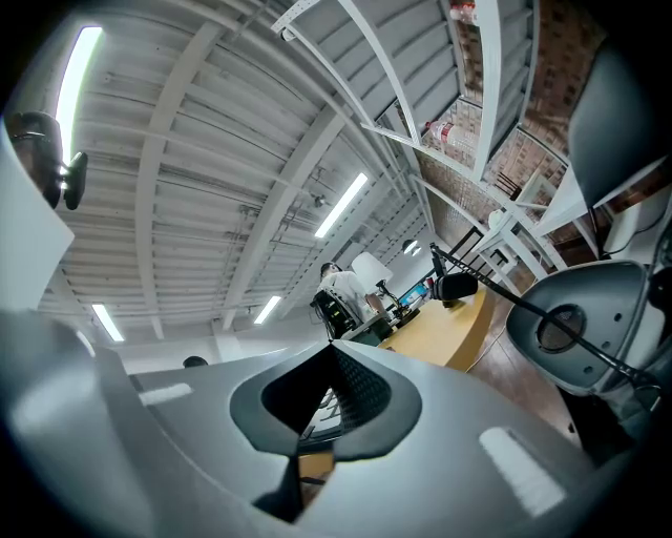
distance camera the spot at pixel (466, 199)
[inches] 77.4 inches.
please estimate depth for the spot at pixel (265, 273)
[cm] 336.8 centimeters.
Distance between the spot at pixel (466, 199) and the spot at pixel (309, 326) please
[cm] 528.0 centimeters.
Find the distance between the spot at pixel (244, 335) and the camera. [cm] 383.5 centimeters.
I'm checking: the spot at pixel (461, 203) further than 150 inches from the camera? No.
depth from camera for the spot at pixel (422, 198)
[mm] 3457 millimeters.
